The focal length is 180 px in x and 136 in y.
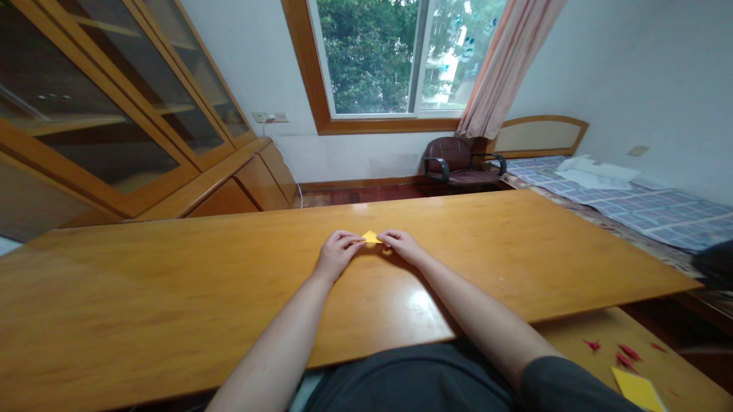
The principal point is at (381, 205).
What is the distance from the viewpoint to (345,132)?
1.56 metres

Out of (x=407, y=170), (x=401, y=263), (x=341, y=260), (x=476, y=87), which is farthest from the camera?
(x=407, y=170)

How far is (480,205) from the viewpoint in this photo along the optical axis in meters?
0.64

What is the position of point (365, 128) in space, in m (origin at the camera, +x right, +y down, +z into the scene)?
(-0.137, -0.898, 1.569)

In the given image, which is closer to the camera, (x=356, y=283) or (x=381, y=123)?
(x=356, y=283)

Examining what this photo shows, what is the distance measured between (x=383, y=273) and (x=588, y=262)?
51.5 cm

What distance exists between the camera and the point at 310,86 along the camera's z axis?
4.170 ft

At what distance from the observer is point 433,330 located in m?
0.33

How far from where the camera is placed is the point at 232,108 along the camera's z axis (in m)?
1.25

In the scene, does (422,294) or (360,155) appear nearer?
(422,294)

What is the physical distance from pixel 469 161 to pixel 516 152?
52.4 cm

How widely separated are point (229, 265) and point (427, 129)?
1.86m

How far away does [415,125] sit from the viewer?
1.62m

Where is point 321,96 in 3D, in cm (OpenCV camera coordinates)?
(-44.3, -107.9, 132.7)

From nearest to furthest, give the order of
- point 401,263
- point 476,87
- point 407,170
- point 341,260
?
point 341,260
point 401,263
point 476,87
point 407,170

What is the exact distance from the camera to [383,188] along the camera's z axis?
78.69 inches

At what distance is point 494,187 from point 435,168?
81.1 cm

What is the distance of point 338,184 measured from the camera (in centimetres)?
202.1

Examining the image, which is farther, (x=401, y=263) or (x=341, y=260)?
(x=401, y=263)

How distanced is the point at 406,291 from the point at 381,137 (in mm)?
1697

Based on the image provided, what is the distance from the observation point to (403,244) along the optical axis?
0.41 meters

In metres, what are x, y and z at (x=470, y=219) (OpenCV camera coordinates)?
(0.290, 0.060, 0.579)

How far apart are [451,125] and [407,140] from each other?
1.408ft
